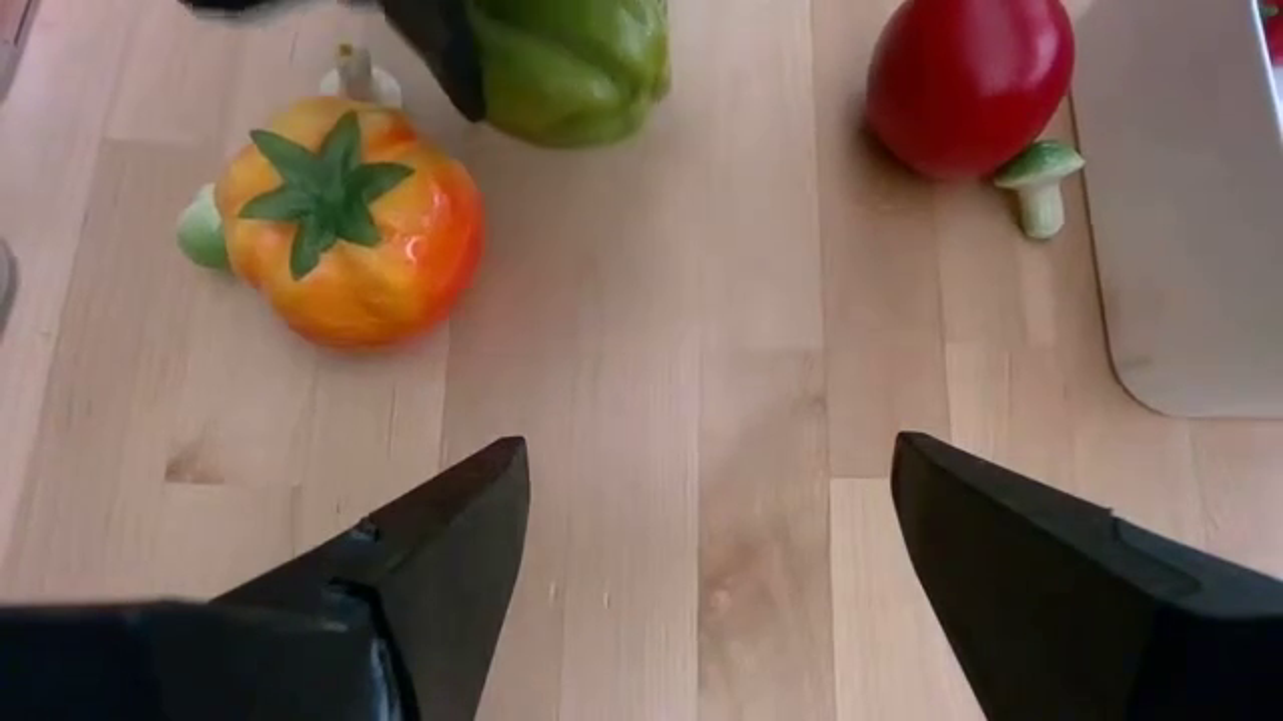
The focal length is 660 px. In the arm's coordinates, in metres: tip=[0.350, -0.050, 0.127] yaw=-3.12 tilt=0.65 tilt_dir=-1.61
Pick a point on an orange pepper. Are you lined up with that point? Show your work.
Orange pepper: at (349, 213)
Where the gripper would land if lowered straight down: (652, 518)
Gap right in the picture ≈ -0.091 m
Gap up in the picture ≈ 0.080 m
Picture right, in the arm's axes = (cos(yaw), sin(yaw)) = (cos(-3.12), sin(-3.12)) = (-1.000, -0.022)
Picture up, in the arm's axes = (-sin(yaw), cos(yaw)) = (0.022, -1.000)
Move = gap right × picture right + gap up × picture up = -0.091 × (-1.000, -0.022) + 0.080 × (0.022, -1.000) = (0.093, -0.078) m
New position = tip + move = (0.350, -0.050) + (0.093, -0.078) = (0.443, -0.128) m
Length of the move = √(0.093² + (-0.078)²) = 0.121 m
Lined up (within 0.02 m)? 0.121 ≥ 0.02, so no
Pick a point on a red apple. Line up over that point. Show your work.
Red apple: at (969, 79)
Where the gripper would land if lowered straight down: (652, 518)
Gap right in the picture ≈ 0.103 m
Gap up in the picture ≈ 0.142 m
Picture right, in the arm's axes = (cos(yaw), sin(yaw)) = (cos(-3.12), sin(-3.12)) = (-1.000, -0.022)
Picture up, in the arm's axes = (-sin(yaw), cos(yaw)) = (0.022, -1.000)
Move = gap right × picture right + gap up × picture up = 0.103 × (-1.000, -0.022) + 0.142 × (0.022, -1.000) = (-0.100, -0.144) m
New position = tip + move = (0.350, -0.050) + (-0.100, -0.144) = (0.250, -0.194) m
Length of the move = √((-0.100)² + (-0.144)²) = 0.175 m
Lined up to begin with (within 0.02 m)? 0.175 ≥ 0.02, so no
